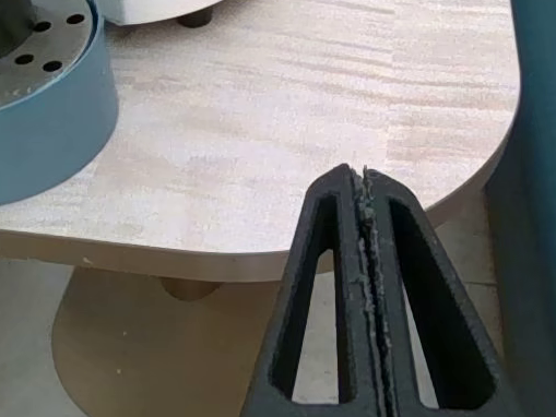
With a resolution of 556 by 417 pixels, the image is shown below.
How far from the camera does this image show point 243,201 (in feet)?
1.018

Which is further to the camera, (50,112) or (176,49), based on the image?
(176,49)

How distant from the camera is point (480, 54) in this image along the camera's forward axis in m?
0.383

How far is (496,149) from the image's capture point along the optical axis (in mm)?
335

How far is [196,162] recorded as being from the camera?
32.7 cm

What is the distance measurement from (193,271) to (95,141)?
0.253 feet

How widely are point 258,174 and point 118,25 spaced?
12.2cm

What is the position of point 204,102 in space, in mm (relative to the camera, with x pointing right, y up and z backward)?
(-36, 53, -354)

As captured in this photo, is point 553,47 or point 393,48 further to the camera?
point 553,47

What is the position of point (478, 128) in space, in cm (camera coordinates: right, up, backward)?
(9.9, 4.0, -34.4)

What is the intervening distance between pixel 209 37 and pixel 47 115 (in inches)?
5.00

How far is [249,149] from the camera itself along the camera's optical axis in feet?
1.090

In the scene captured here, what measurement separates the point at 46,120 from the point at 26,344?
871 millimetres

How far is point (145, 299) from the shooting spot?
112.4 centimetres

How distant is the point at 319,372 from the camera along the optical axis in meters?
1.102

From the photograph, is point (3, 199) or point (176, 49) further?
point (176, 49)

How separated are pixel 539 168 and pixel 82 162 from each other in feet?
1.924

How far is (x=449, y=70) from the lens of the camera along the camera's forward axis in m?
0.373

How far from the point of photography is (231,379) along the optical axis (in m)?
1.050

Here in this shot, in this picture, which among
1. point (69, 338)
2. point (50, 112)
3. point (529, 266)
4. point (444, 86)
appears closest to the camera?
point (50, 112)

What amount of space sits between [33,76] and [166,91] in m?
0.082

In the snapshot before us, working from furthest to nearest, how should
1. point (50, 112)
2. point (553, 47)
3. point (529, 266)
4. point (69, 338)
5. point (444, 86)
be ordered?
point (69, 338)
point (553, 47)
point (529, 266)
point (444, 86)
point (50, 112)

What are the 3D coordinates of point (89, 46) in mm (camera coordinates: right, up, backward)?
(-81, 70, -305)
